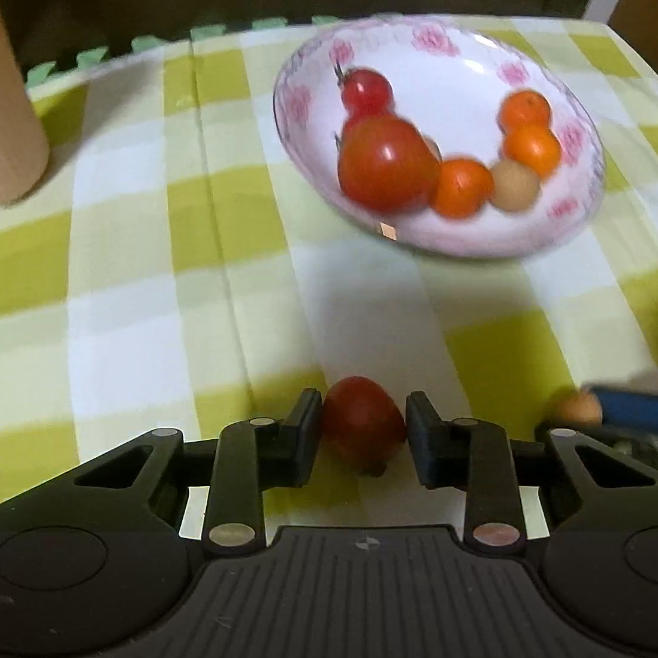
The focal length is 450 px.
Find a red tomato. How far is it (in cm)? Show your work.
Position in the image: (361, 422)
Opposite edges: (336, 455), (387, 392)
Size in pixels = sqrt((387 - 336)**2 + (455 - 392)**2) = 81 px
Actual size ~ 2.7 cm
Distance from the camera = focal length * actual size / size in pixels = 450 * 2.7 / 81 = 15.0 cm
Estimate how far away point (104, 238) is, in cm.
19.5
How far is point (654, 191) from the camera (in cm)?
25.9
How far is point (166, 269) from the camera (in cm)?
19.3
